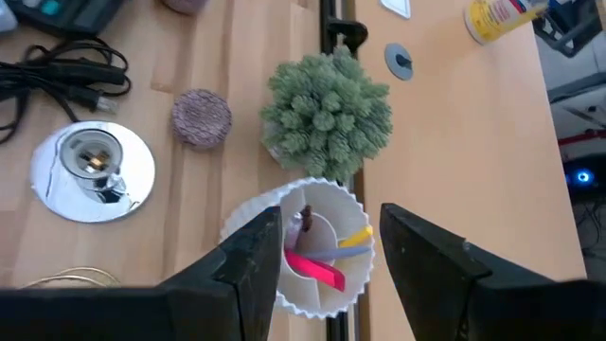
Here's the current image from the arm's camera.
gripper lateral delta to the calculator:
left: 23.1 cm
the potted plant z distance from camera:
28.8 cm
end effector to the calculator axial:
22.1 cm
